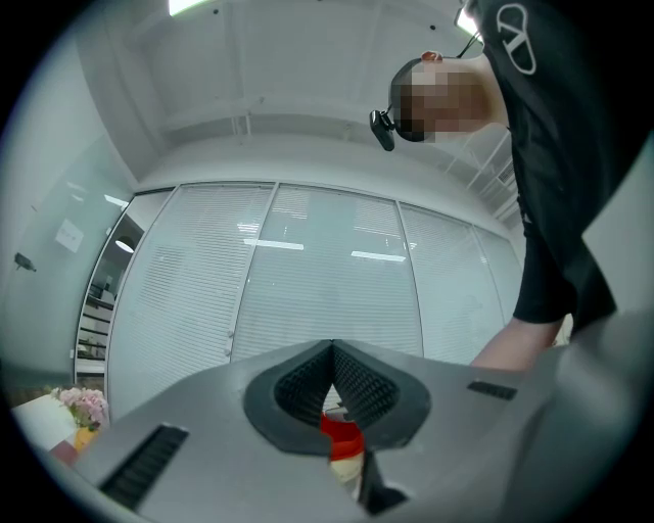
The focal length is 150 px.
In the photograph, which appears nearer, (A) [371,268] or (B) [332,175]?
(A) [371,268]

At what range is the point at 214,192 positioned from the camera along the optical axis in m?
1.047

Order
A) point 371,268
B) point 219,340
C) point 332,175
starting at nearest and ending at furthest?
1. point 219,340
2. point 371,268
3. point 332,175

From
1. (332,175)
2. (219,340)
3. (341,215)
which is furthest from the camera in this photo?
(332,175)

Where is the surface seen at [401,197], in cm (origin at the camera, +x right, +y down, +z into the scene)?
(65.6, -56.1, 123.6)

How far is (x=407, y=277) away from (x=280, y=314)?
31.86 inches

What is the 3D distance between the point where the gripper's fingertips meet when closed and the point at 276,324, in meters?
0.744

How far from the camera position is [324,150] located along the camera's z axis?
1.389 m

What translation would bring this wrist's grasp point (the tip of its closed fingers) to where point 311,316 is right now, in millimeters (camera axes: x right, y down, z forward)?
(-93, 241, 673)

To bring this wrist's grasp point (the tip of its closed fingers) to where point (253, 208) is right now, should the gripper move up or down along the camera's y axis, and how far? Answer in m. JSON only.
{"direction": "up", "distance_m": 0.427}

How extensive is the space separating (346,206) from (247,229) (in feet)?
2.371

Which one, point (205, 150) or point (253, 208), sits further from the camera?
point (205, 150)

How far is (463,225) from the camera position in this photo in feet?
4.158

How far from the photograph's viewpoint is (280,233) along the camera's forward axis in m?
0.958

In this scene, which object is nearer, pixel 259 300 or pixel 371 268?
pixel 259 300

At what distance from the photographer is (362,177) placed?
4.176 feet

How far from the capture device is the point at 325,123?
155.4 cm

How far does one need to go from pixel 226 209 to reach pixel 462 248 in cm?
199.6

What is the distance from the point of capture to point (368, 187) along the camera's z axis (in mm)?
1225

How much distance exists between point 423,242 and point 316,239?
825 mm

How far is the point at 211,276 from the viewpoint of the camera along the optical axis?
2.590ft

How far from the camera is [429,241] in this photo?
1094 mm

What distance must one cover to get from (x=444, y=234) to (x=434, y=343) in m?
0.913

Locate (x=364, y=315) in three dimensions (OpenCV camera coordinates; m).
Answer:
(0.206, 0.304, 0.816)

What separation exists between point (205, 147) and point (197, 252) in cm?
148.4

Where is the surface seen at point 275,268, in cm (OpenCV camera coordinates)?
(-30.0, 4.4, 86.5)

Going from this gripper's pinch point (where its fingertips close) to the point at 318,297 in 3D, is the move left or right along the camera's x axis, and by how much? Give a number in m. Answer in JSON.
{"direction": "left", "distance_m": 0.057}
